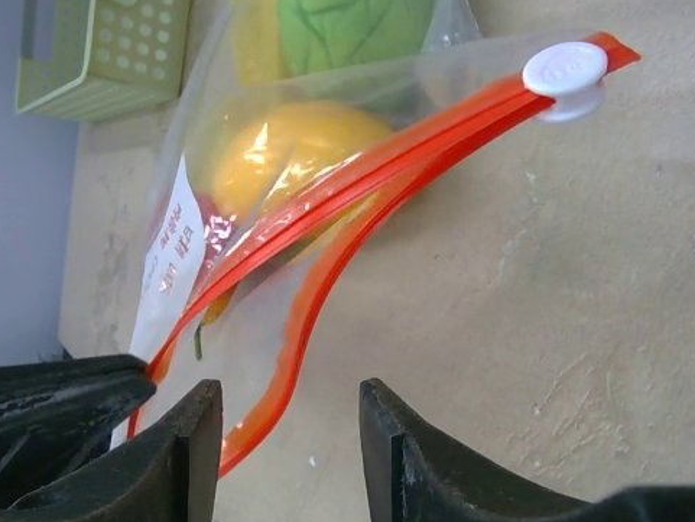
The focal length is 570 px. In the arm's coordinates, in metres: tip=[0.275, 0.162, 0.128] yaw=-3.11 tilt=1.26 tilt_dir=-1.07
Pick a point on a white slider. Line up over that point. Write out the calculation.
White slider: at (565, 73)
Going straight down, the gripper lands at: (538, 389)
Gap right in the image ~ 0.069 m
Gap up in the image ~ 0.062 m
Image right, in the arm's axes = (cos(yaw), sin(yaw)) = (cos(-3.11), sin(-3.11)) = (-1.000, -0.032)
Image up, in the arm's axes = (-sin(yaw), cos(yaw)) = (0.032, -1.000)
Move = gap right * image right + gap up * image up = 0.069 * (-1.000, -0.032) + 0.062 * (0.032, -1.000) = (-0.067, -0.064) m
Goal = tip + move = (0.275, 0.162) + (-0.067, -0.064) = (0.208, 0.098) m
Distance to move = sqrt((-0.067)**2 + (-0.064)**2) = 0.093 m
Lined up already (within 0.02 m)? 0.093 >= 0.02, so no
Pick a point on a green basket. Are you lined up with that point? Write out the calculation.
Green basket: at (116, 52)
Going straight down, the gripper lands at: (538, 389)
Gap right in the image ~ -0.291 m
Gap up in the image ~ 0.265 m
Image right, in the arm's axes = (cos(yaw), sin(yaw)) = (cos(-3.11), sin(-3.11)) = (-1.000, -0.032)
Image up, in the arm's axes = (-sin(yaw), cos(yaw)) = (0.032, -1.000)
Move = gap right * image right + gap up * image up = -0.291 * (-1.000, -0.032) + 0.265 * (0.032, -1.000) = (0.299, -0.256) m
Goal = tip + move = (0.275, 0.162) + (0.299, -0.256) = (0.574, -0.094) m
Distance to move = sqrt(0.299**2 + (-0.256)**2) = 0.394 m
Lined up (within 0.02 m)? 0.394 >= 0.02, so no
